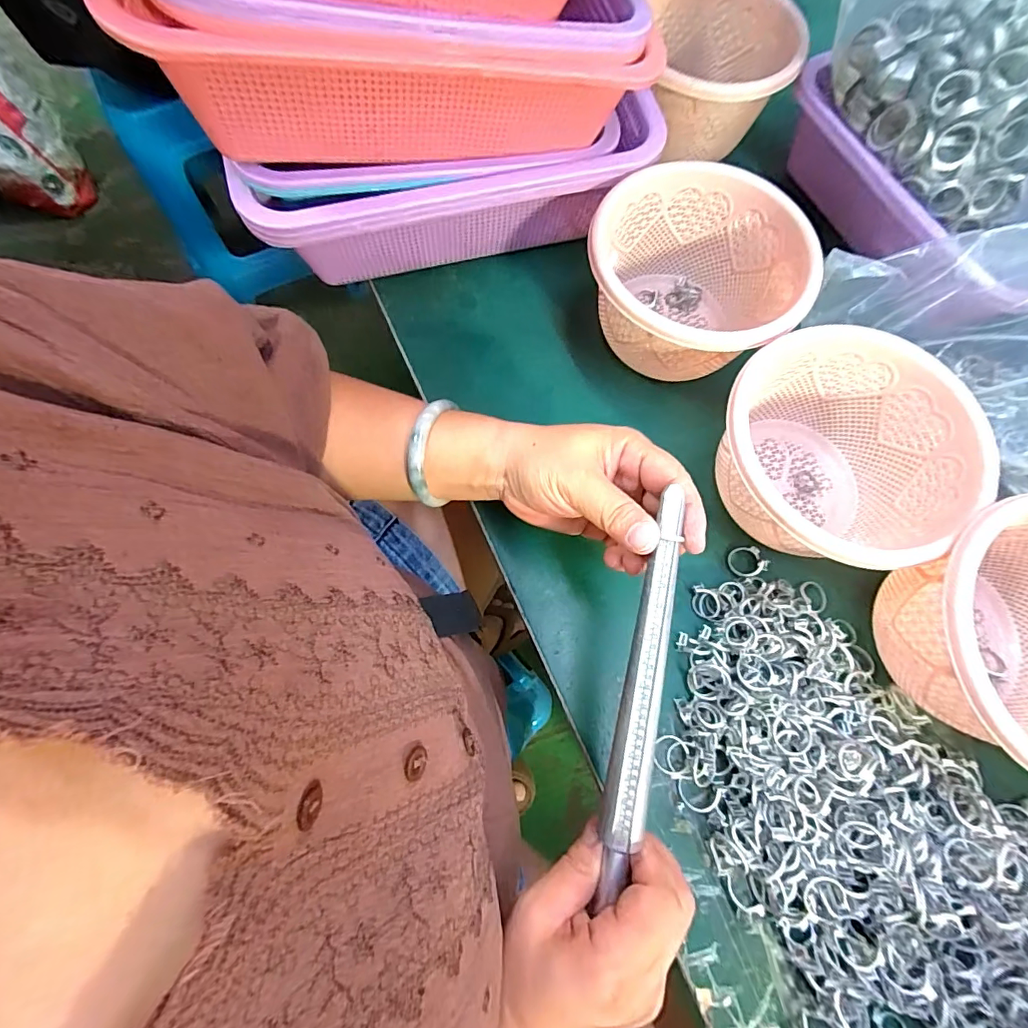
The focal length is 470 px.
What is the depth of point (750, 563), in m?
0.330
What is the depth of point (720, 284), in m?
0.306
